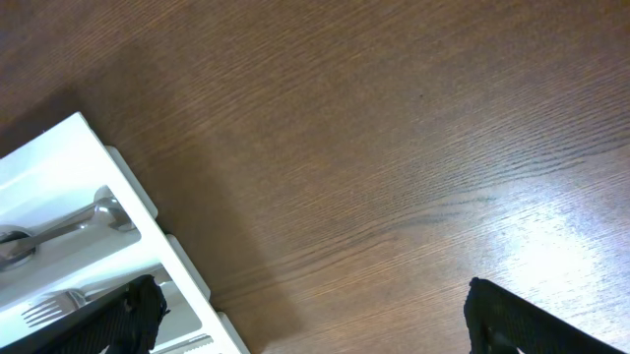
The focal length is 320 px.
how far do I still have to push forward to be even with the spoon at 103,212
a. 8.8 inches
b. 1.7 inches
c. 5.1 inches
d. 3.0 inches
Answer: a
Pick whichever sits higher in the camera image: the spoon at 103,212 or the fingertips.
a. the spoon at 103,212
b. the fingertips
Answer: a
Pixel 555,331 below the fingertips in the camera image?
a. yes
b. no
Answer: a
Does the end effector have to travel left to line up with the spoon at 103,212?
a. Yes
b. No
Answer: a
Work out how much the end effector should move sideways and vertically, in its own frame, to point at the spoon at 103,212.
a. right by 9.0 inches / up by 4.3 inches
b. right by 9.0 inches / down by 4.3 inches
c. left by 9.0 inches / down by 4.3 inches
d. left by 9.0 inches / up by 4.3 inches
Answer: c
